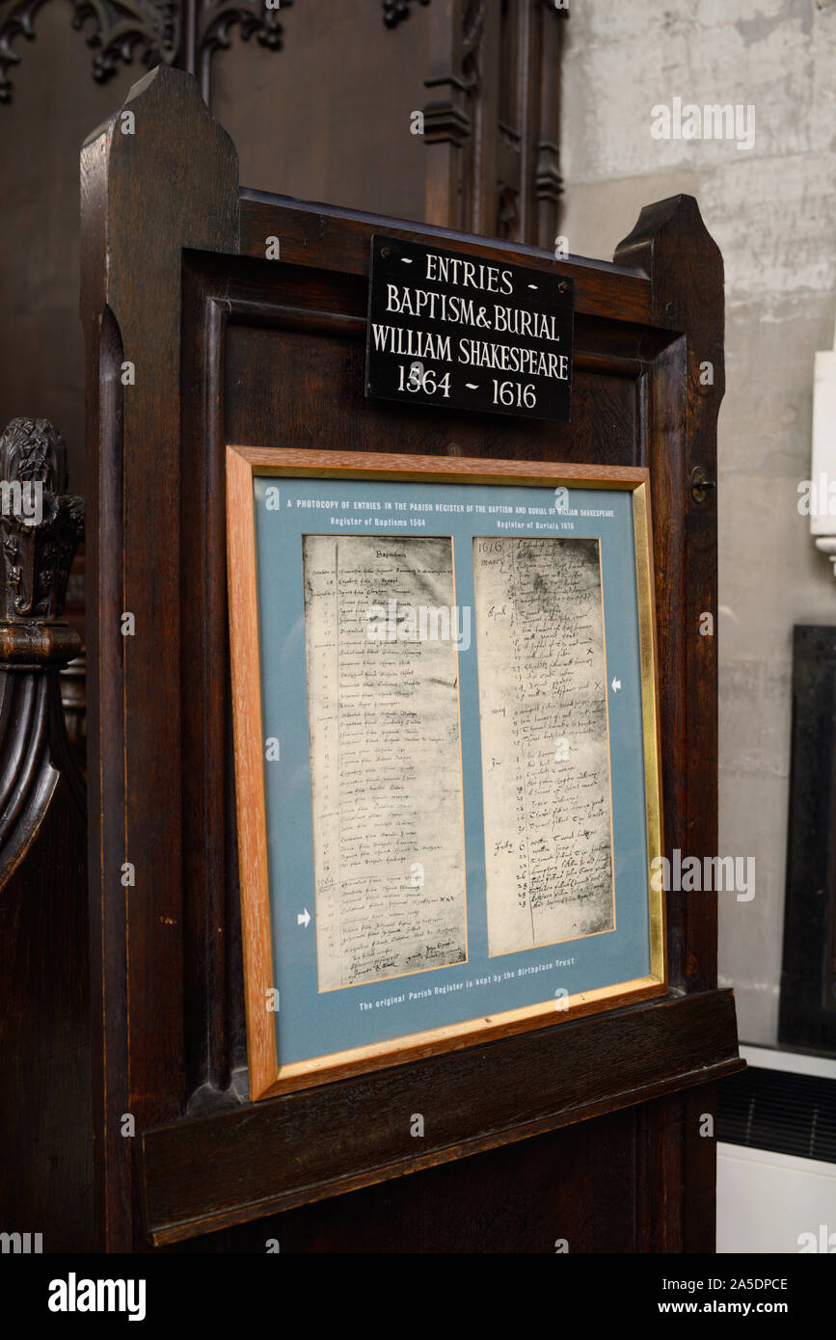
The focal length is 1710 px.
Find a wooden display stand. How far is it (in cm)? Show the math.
Location: (171, 728)
Endpoints: (186, 76), (419, 1250)
Size in the image = sqrt((419 - 186)^2 + (1250 - 76)^2) = 1197 px
Actual size ≈ 95.8 cm
Depth = focal length * actual size / size in the image = 1710 * 95.8 / 1197 = 136.9 cm
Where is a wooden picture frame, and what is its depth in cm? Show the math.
Location: (254, 758)
Endpoints: (392, 1062), (415, 457)
Size in the image = sqrt((415 - 392)^2 + (1062 - 457)^2) = 605 px
Actual size ≈ 48.7 cm
Depth = focal length * actual size / size in the image = 1710 * 48.7 / 605 = 137.6 cm
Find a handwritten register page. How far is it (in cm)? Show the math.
Location: (384, 756)
Endpoints: (375, 539), (388, 978)
Size in the image = sqrt((388 - 375)^2 + (978 - 539)^2) = 439 px
Actual size ≈ 36.6 cm
Depth = focal length * actual size / size in the image = 1710 * 36.6 / 439 = 142.6 cm
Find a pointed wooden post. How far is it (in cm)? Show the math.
Location: (138, 590)
Endpoints: (122, 1249), (162, 67)
Size in the image = sqrt((162 - 122)^2 + (1249 - 67)^2) = 1183 px
Actual size ≈ 91.1 cm
Depth = focal length * actual size / size in the image = 1710 * 91.1 / 1183 = 131.7 cm
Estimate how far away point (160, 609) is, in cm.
132.5
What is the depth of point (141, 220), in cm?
129.9
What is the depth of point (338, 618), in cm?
140.7
